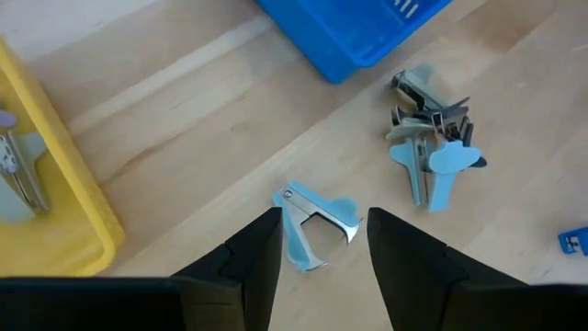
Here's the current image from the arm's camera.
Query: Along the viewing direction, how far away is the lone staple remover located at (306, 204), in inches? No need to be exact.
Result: 8 inches from the camera.
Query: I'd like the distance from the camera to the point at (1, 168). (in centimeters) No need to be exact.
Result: 16 centimeters from the camera.
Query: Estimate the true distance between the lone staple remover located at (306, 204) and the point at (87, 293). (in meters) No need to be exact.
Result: Around 0.16 meters, point to point.
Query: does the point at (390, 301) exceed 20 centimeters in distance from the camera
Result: No
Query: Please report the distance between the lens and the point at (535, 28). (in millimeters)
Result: Approximately 277 millimeters.
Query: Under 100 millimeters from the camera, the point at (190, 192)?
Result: No
